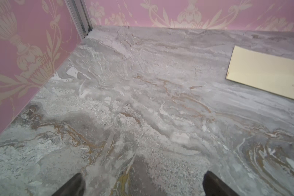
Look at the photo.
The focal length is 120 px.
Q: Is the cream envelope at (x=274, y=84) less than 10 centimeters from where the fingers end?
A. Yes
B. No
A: B.
